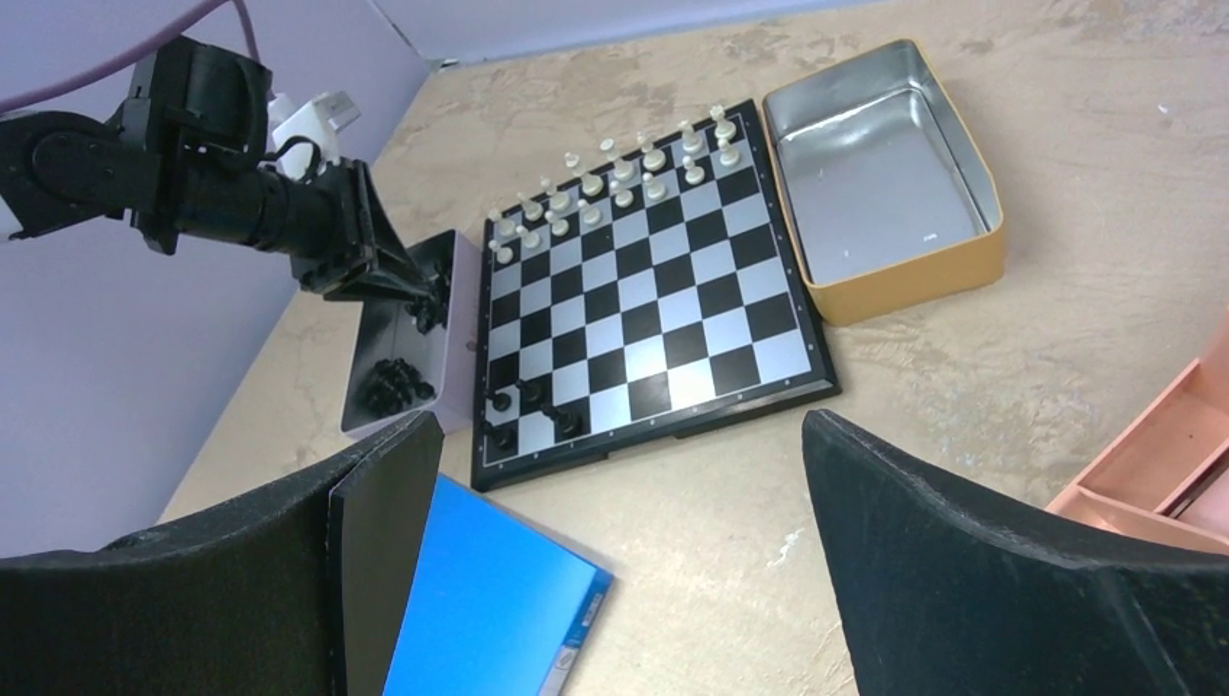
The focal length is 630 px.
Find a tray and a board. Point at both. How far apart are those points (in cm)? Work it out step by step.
Tray: at (893, 210), depth ≈ 43.6 cm
Board: at (651, 318), depth ≈ 47.4 cm
Offset across the image ≈ 18.2 cm
Depth offset = 47.4 - 43.6 = 3.8 cm
Distance = √(offset across the image² + depth offset²) = √(18.2² + 3.8²) = 18.6 cm
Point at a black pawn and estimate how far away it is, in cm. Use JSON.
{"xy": [565, 419], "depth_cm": 46.5}
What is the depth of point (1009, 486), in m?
0.33
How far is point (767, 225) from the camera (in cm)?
46.4
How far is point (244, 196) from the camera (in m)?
0.42
